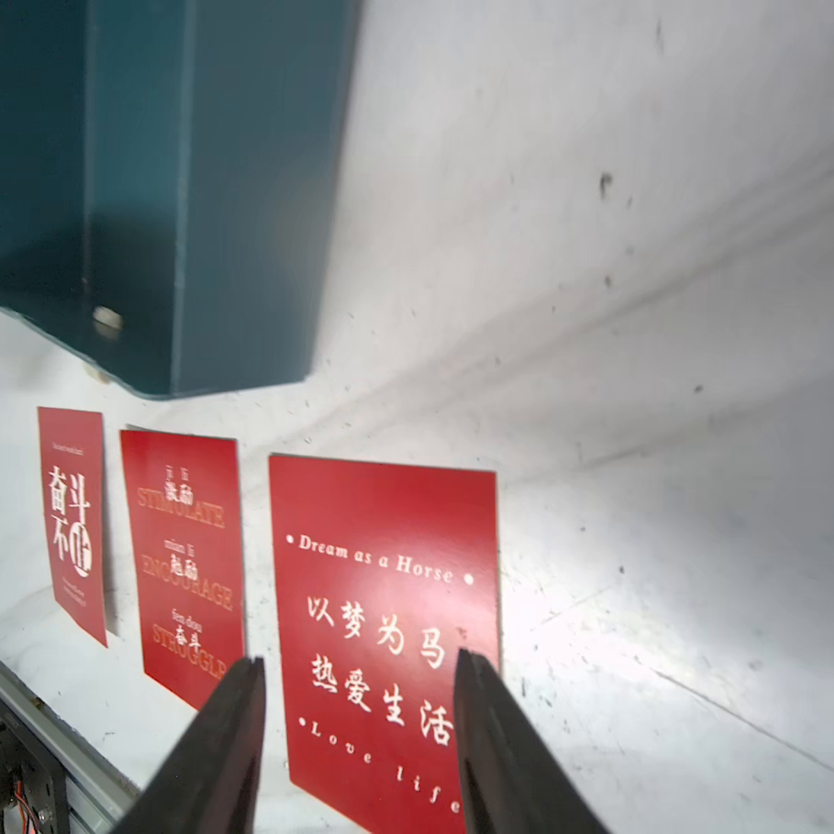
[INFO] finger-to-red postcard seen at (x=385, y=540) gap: 0.073m
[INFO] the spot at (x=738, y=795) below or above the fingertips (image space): below
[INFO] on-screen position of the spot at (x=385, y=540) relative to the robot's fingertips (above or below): above
